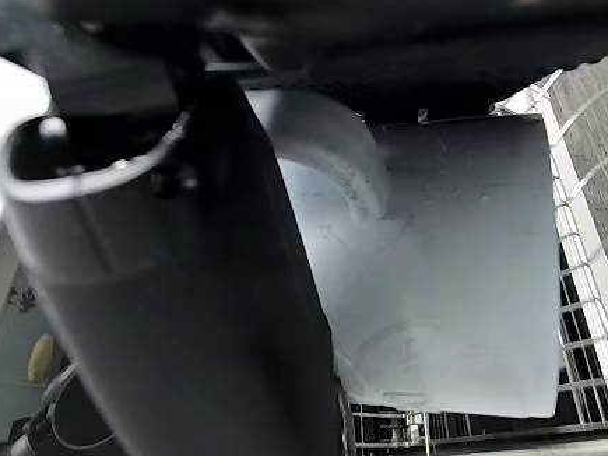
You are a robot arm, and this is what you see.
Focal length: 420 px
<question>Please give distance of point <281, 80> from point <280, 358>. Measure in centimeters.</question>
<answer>4.3 centimeters</answer>
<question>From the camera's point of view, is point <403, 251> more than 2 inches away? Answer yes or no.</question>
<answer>yes</answer>
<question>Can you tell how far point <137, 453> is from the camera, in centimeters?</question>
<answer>6.8 centimeters</answer>
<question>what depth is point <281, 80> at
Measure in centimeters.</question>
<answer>6.7 centimeters</answer>
